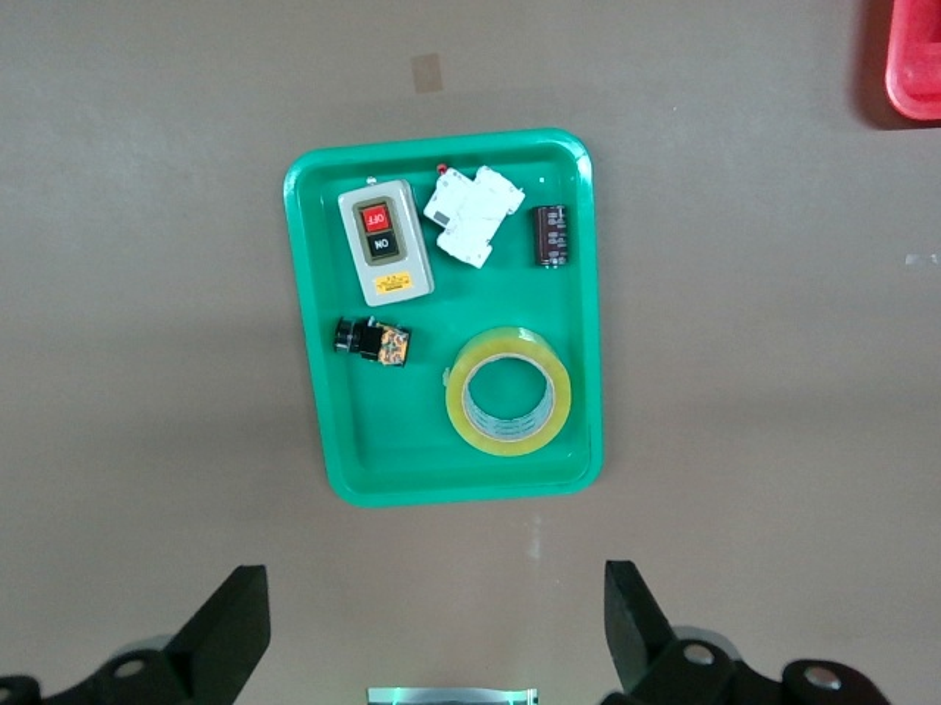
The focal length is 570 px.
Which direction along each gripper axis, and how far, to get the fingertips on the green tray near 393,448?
Left: 7.2 cm, down: 6.3 cm, forward: 40.0 cm
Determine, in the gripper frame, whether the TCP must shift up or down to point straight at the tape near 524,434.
Down
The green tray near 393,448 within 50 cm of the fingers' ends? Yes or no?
Yes
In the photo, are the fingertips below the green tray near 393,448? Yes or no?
Yes
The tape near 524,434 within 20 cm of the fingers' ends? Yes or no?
No
